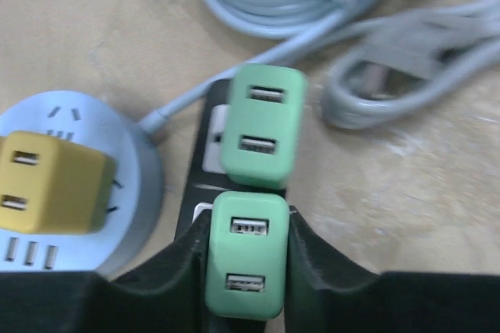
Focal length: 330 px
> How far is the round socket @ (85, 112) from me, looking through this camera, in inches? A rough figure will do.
7
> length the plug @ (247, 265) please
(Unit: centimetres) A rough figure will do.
4
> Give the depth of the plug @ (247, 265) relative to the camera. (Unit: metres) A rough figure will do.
0.11
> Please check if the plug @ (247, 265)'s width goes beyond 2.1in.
no
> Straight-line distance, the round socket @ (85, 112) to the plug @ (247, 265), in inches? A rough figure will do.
5
